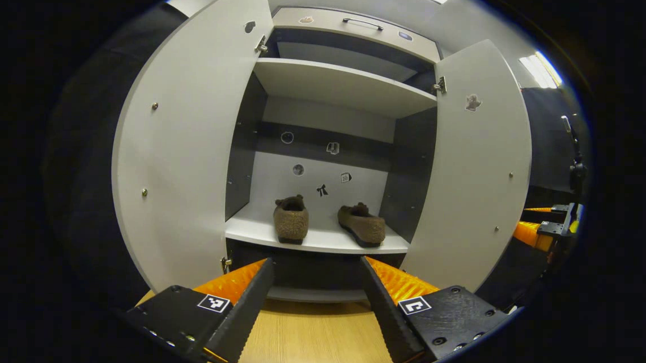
What's the depth of the shoe cabinet @ 336,86 in this frame? Reply in plain English.
I'd estimate 41.6 centimetres.
What's the depth of pixel 355,195 in this frame? Reply in plain English.
I'd estimate 63.2 centimetres.
What's the depth of pixel 212,171 in this frame? Reply in plain English.
I'd estimate 27.5 centimetres.
What's the depth of pixel 307,99 in this frame? Reply in plain English.
I'd estimate 54.9 centimetres.
What's the depth of pixel 424,78 in this frame? Reply in plain English.
I'd estimate 39.5 centimetres.
